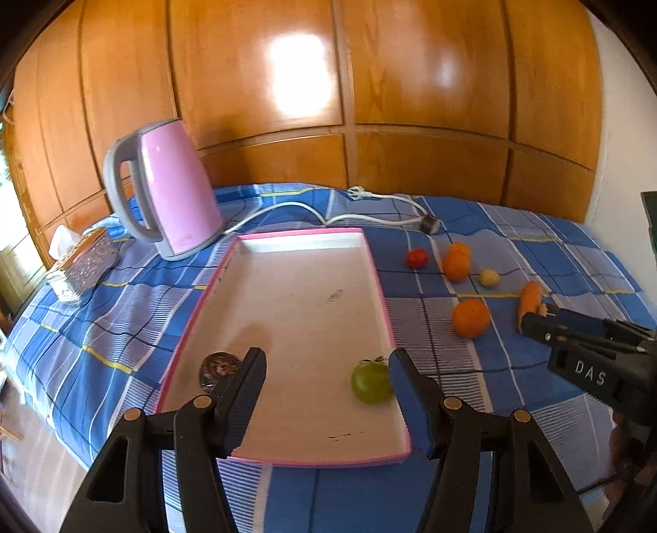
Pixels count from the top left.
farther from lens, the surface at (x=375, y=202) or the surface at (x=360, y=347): The surface at (x=375, y=202)
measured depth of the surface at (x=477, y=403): 16.6cm
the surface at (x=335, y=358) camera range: 21.9cm
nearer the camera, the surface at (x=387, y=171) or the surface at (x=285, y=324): The surface at (x=285, y=324)
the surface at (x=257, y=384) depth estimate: 9.6cm
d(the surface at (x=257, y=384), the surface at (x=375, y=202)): 43.9cm
